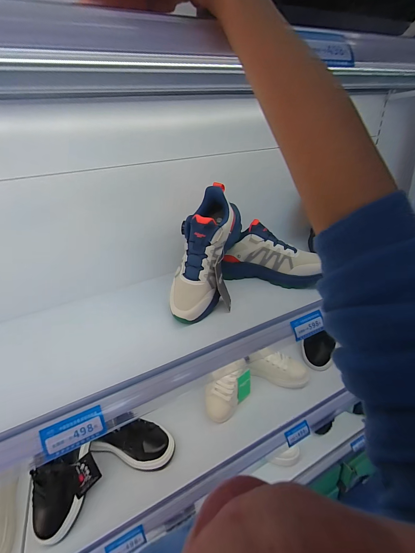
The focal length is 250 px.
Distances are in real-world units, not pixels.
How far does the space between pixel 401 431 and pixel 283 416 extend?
656 millimetres

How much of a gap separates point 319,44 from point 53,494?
807mm

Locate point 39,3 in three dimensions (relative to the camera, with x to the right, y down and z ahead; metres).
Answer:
(-0.124, -0.202, 0.183)

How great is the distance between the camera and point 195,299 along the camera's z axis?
457 millimetres

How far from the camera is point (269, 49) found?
0.677 ft

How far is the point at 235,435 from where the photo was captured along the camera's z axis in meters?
0.707

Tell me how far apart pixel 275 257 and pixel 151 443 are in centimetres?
52.6

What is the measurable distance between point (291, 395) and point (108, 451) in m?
0.510

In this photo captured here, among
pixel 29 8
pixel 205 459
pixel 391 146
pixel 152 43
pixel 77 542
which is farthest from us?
pixel 391 146

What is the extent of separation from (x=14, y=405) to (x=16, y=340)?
148 mm

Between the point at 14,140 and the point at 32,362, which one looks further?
the point at 14,140

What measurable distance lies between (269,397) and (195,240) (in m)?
0.552

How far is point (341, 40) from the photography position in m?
0.272

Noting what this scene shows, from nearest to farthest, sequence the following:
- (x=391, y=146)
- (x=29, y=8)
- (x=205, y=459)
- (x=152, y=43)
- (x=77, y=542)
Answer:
(x=29, y=8), (x=152, y=43), (x=77, y=542), (x=205, y=459), (x=391, y=146)

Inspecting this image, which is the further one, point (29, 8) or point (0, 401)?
point (0, 401)

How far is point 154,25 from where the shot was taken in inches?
8.36

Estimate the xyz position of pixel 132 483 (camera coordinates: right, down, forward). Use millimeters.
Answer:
(-182, 500, 600)

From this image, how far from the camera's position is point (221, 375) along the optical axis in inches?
25.98

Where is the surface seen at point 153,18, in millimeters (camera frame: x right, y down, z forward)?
(-45, -218, 210)

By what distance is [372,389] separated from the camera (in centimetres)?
16.2

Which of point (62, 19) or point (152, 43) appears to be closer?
point (62, 19)

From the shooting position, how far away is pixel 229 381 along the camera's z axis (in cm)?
65.4

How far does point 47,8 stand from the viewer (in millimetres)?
187
